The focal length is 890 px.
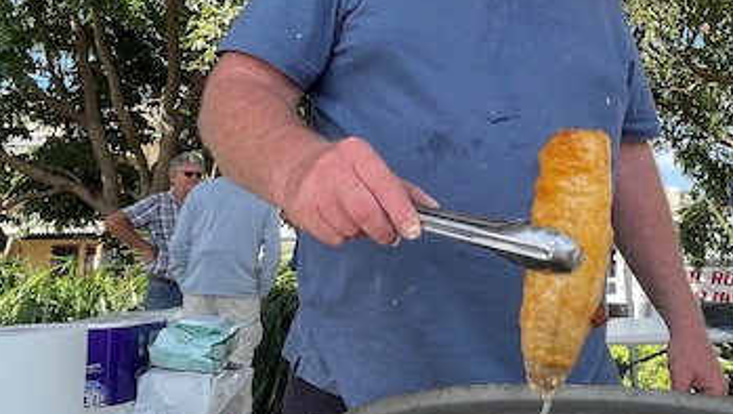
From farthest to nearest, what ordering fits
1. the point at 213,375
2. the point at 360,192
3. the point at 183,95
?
the point at 183,95 > the point at 213,375 > the point at 360,192

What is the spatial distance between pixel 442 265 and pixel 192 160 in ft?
21.0

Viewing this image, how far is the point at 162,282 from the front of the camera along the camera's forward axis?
7151mm

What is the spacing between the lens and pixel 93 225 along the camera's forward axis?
47.5ft

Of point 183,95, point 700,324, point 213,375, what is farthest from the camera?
point 183,95

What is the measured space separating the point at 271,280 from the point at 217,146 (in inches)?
221

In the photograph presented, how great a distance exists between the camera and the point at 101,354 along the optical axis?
83.7 inches

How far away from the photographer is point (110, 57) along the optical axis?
11336 mm

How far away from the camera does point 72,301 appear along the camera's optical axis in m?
7.35

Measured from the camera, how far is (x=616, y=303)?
8212 mm

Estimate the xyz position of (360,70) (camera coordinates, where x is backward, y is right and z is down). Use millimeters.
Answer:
(-1336, -7, -208)

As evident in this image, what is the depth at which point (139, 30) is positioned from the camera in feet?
37.5

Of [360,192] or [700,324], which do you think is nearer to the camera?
[360,192]

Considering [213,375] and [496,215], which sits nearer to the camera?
[496,215]

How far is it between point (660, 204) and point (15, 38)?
31.1 feet

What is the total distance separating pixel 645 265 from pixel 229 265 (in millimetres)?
4633

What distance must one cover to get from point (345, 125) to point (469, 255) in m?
0.27

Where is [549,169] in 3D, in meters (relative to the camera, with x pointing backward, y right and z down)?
(-1.11, 0.23, -0.05)

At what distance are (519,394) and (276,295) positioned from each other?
651cm

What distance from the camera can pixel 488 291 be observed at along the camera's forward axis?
4.27 ft

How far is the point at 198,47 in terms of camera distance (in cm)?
936

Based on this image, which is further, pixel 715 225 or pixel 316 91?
pixel 715 225

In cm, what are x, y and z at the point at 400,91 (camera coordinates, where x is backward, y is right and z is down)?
(-131, 5, -17)
